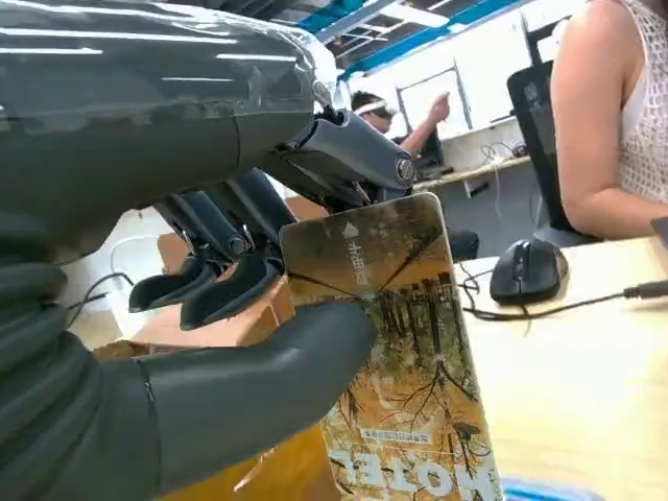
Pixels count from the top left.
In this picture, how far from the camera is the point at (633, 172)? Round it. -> Approximately 46 cm.
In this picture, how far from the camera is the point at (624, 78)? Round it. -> Approximately 43 cm.
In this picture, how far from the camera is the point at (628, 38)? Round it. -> Approximately 42 cm.
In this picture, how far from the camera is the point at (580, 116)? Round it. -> Approximately 45 cm.
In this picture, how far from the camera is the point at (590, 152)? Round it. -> Approximately 46 cm.
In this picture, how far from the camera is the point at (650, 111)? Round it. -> Approximately 43 cm.
